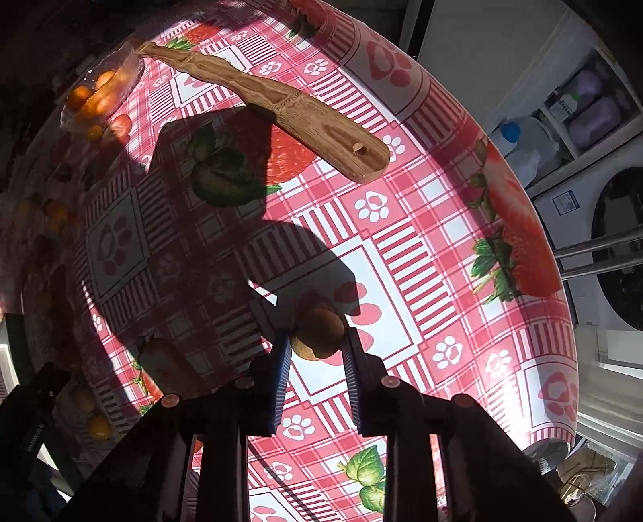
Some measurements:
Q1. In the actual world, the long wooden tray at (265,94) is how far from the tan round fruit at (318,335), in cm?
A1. roughly 15.8 centimeters

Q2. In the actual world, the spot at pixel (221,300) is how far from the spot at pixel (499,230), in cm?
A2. roughly 16.0 centimeters

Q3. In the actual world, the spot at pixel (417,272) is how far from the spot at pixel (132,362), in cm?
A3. roughly 19.8 centimeters

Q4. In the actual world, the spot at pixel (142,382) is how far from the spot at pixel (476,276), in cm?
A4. roughly 22.7 centimeters

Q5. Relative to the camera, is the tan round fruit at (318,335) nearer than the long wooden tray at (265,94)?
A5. yep

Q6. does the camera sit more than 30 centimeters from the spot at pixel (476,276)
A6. nope

